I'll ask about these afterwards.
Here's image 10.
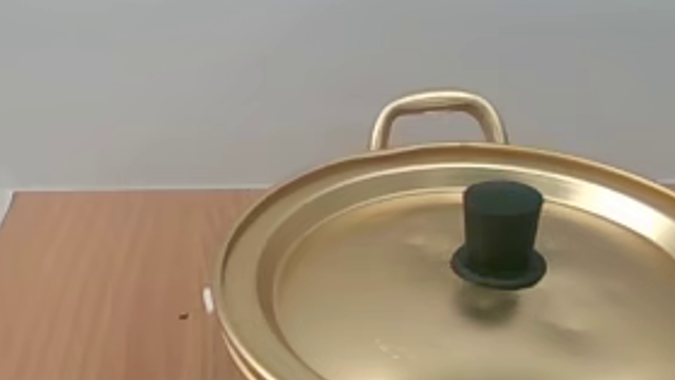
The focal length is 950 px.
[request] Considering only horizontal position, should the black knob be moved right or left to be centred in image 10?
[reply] Left.
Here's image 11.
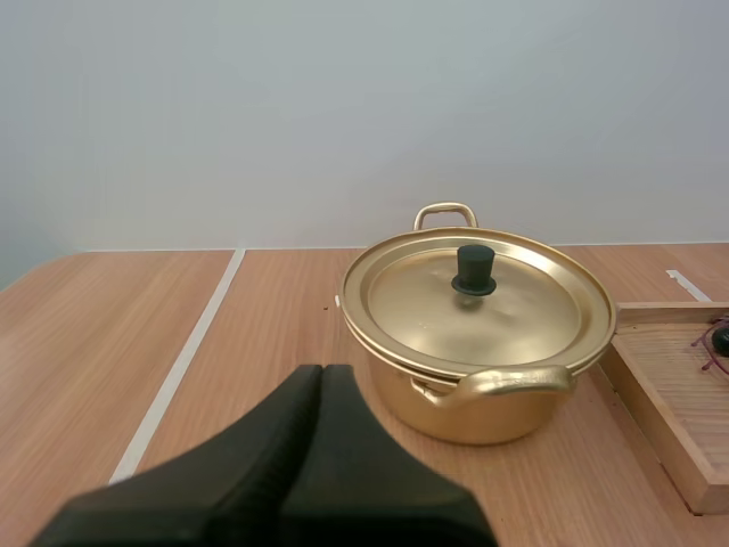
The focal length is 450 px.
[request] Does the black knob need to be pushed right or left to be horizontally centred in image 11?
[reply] Left.
